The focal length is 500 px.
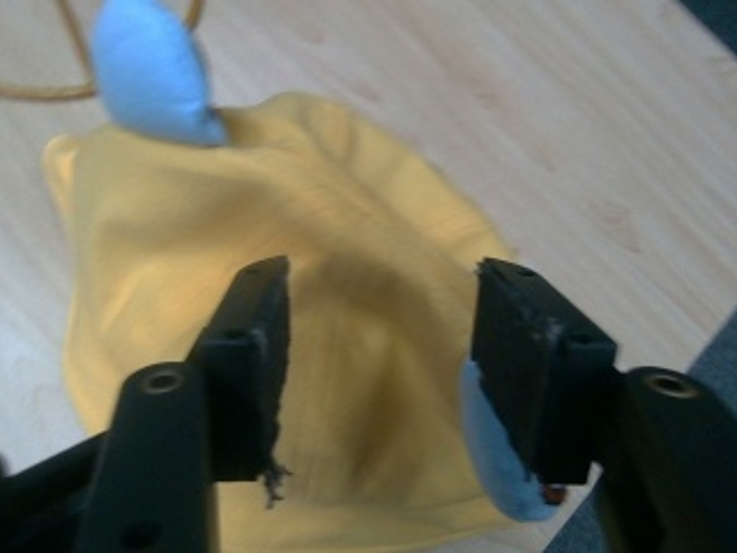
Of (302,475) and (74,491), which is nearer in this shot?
(74,491)

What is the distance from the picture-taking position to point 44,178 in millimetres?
228

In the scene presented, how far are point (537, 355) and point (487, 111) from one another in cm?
26.0

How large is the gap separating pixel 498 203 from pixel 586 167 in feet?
0.224

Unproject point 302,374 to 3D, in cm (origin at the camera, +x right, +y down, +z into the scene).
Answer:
(-1.8, 2.7, 13.7)

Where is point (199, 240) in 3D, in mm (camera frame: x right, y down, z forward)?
(-47, -10, 137)

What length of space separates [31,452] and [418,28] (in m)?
0.307

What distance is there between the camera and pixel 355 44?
29.8cm

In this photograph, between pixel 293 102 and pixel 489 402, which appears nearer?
pixel 489 402

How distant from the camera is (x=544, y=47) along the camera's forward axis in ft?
1.102

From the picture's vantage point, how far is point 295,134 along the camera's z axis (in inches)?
4.88

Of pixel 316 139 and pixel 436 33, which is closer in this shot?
pixel 316 139

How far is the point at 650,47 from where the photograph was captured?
361 mm

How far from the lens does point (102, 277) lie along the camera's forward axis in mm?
156

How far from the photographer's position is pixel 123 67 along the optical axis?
0.107 m

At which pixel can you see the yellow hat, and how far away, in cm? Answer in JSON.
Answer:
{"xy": [307, 286], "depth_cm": 12.8}

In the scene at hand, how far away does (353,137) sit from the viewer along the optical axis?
0.524ft

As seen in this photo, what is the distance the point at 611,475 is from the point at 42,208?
248 millimetres
